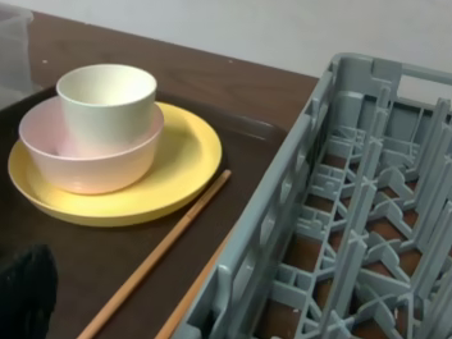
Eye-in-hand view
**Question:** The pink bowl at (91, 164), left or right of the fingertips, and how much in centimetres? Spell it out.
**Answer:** Left: twelve centimetres.

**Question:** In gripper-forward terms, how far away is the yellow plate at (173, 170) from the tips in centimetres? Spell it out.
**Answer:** Twenty-six centimetres.

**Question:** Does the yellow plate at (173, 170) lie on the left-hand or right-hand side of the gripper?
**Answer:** Left.

